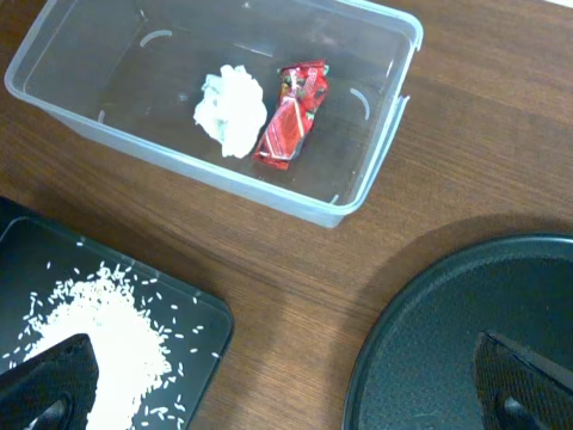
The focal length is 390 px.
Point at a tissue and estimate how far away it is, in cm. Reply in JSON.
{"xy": [232, 112], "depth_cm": 37.3}
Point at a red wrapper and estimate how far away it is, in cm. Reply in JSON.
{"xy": [303, 77], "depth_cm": 39.4}
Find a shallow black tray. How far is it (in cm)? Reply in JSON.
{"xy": [564, 292], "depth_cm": 35.0}
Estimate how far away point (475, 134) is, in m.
0.402
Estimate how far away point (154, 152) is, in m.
0.304
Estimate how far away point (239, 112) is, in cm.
37.3
